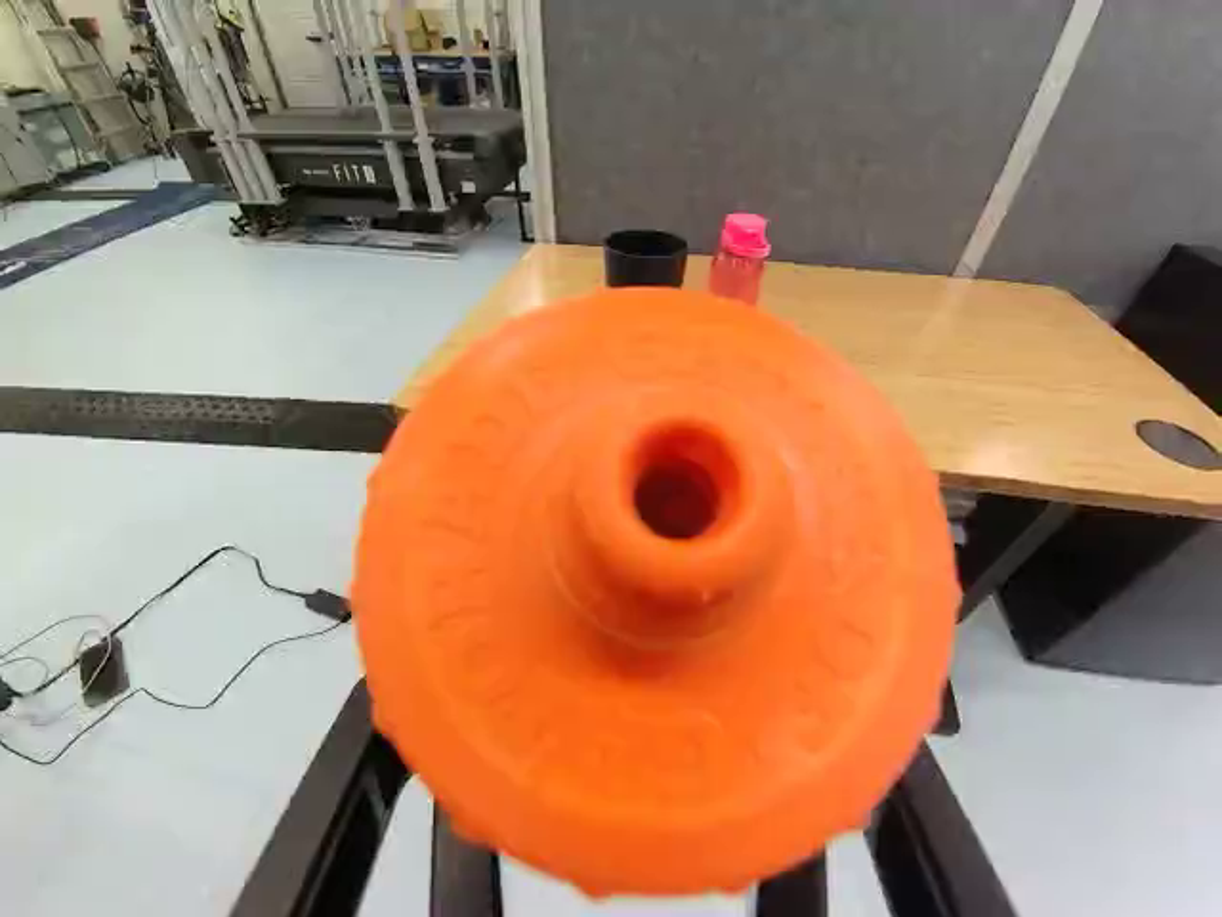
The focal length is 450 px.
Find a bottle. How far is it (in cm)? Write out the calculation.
Position in the image: (745, 249)
Edges: (718, 249), (764, 262)
Apparent span = sqrt((764 - 718)^2 + (262 - 249)^2) = 48 px
Actual span ≈ 5.8 cm
Depth = focal length * actual span / apparent span = 450 * 5.8 / 48 = 54.4 cm
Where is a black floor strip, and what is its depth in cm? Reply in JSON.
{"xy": [294, 421], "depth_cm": 166.3}
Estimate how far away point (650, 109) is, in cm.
82.1
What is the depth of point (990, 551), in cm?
82.9
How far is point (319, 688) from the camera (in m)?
0.99
